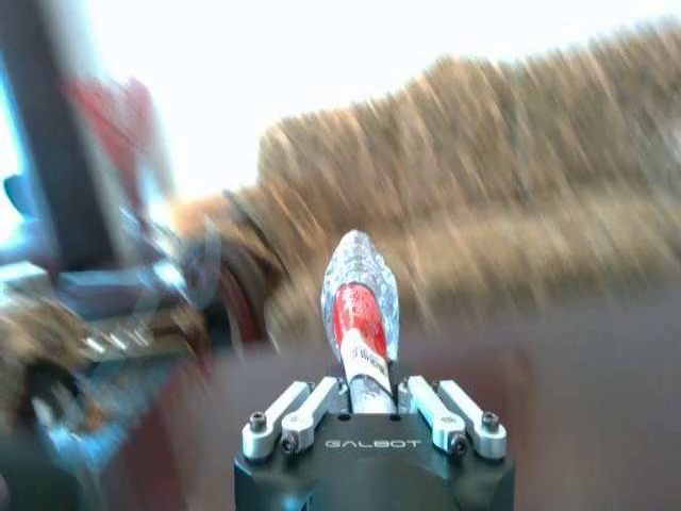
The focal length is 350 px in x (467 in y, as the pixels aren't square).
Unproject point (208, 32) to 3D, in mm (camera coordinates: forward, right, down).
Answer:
(1964, -782, -970)

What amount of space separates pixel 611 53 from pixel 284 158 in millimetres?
1523

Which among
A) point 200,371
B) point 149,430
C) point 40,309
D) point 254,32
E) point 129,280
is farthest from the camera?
point 254,32

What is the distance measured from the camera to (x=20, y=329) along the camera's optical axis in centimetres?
85.5

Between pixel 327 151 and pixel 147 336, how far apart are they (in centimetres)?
102.4

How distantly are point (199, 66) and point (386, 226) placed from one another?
4.311 ft

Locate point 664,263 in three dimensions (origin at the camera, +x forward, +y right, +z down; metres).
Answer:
(1.033, 0.959, 0.011)

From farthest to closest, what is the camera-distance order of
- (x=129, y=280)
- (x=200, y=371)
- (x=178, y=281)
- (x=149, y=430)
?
(x=129, y=280) > (x=178, y=281) > (x=200, y=371) > (x=149, y=430)

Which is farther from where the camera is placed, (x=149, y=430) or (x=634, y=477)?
(x=149, y=430)

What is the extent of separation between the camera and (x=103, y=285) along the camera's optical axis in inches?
62.57

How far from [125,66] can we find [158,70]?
8.24 inches

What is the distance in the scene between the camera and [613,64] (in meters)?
1.510

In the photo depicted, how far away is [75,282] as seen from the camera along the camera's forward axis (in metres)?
1.677

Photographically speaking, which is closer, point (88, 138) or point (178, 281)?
point (178, 281)

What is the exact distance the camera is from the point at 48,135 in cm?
190.1

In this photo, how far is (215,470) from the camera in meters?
0.554

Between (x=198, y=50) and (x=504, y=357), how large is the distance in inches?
80.52

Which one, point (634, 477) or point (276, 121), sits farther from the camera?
point (276, 121)

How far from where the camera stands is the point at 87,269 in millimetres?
2061

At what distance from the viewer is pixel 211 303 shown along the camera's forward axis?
1.295m

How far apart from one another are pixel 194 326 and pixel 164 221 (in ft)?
1.836

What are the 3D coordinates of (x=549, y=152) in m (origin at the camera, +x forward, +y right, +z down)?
(1.569, 0.933, -0.363)

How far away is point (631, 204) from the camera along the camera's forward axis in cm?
138.8
